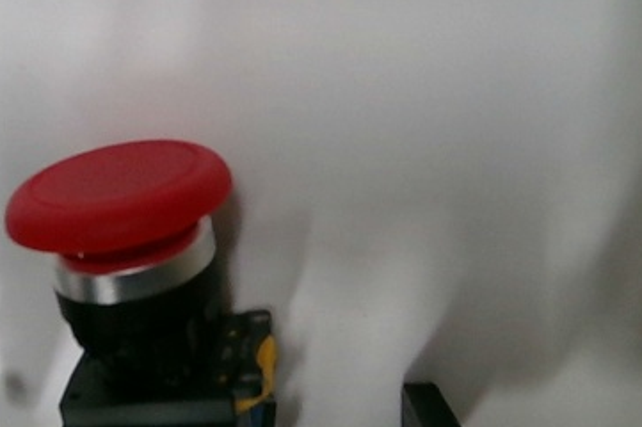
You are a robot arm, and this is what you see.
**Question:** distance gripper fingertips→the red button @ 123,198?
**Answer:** roughly 0.073 metres

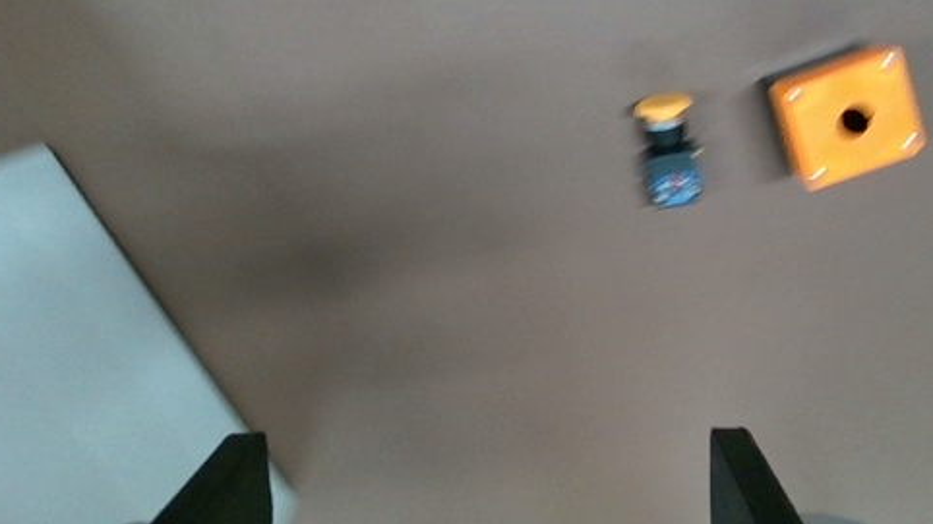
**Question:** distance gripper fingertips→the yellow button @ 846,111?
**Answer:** roughly 0.410 metres

